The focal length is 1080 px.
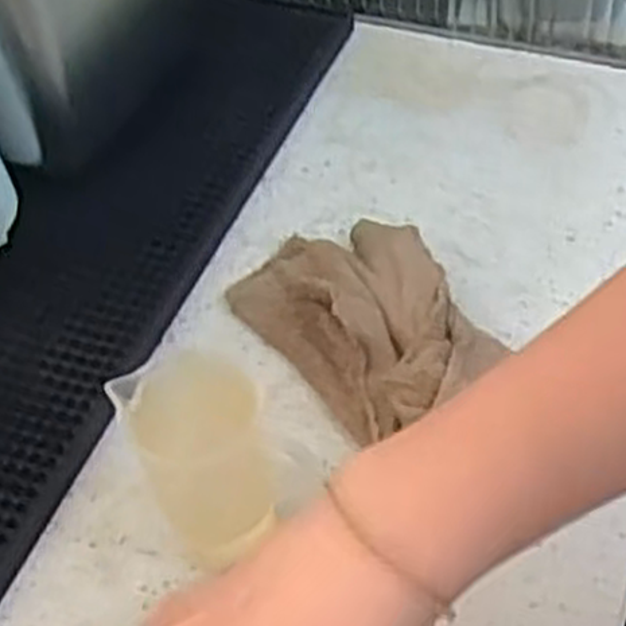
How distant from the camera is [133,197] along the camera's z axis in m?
0.59

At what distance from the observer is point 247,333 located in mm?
534

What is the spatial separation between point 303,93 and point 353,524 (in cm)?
42.8

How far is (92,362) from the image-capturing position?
0.53 meters

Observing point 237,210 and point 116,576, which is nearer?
point 116,576

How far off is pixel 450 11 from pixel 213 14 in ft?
0.47

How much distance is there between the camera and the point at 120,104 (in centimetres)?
61.7

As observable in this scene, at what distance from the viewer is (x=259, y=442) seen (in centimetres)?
42.3

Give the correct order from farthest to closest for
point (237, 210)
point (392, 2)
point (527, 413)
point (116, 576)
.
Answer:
point (392, 2) > point (237, 210) > point (116, 576) > point (527, 413)

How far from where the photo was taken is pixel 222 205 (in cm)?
59.2

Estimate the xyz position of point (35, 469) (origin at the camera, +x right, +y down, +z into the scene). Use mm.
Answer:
(-123, 70, 491)

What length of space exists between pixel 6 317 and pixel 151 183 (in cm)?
10.7

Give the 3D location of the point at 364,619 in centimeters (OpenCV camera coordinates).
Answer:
(1.2, 7.4, 25.5)

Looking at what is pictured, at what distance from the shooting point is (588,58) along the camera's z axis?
0.65m

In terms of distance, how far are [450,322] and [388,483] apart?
0.23m

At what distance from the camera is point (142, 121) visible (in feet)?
2.02

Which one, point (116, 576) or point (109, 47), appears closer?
point (116, 576)

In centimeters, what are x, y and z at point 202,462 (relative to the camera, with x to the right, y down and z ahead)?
(-4.2, 5.8, 42.0)

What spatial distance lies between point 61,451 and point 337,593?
268 millimetres

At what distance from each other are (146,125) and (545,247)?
228 millimetres

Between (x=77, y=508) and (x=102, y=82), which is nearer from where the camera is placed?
(x=77, y=508)

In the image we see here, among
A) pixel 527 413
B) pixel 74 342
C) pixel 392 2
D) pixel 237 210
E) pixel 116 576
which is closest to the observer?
pixel 527 413

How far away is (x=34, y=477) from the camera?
488 mm
